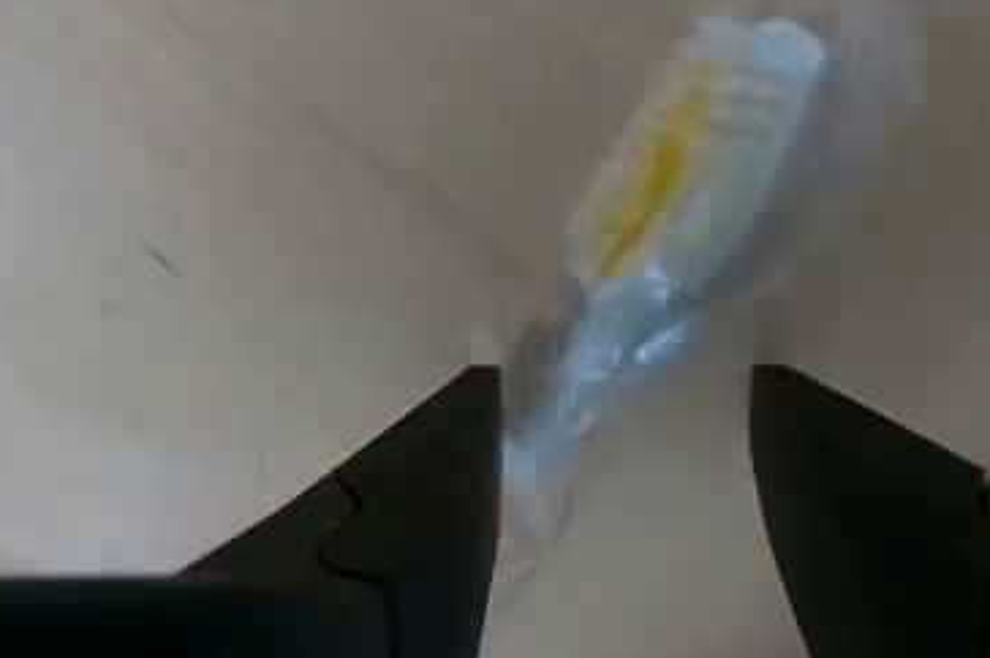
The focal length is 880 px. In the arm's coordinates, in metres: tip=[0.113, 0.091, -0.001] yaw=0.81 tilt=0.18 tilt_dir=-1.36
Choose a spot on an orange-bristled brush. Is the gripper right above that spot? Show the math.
Orange-bristled brush: pixel (670, 221)
Where the gripper would land: (623, 368)
Offset right in the image: about 0.004 m
Offset up in the image: about 0.022 m
Image right, in the arm's axes = (cos(yaw), sin(yaw)) = (cos(0.81), sin(0.81)) = (0.689, 0.724)
Image up, in the arm's axes = (-sin(yaw), cos(yaw)) = (-0.724, 0.689)
Move = offset right * image right + offset up * image up = 0.004 * (0.689, 0.724) + 0.022 * (-0.724, 0.689) = (-0.013, 0.018) m
Goal = tip + move = (0.113, 0.091) + (-0.013, 0.018) = (0.100, 0.109) m
Length of the move = sqrt((-0.013)^2 + 0.018^2) = 0.022 m
Lined up (within 0.02 m)? 0.022 >= 0.02, so no
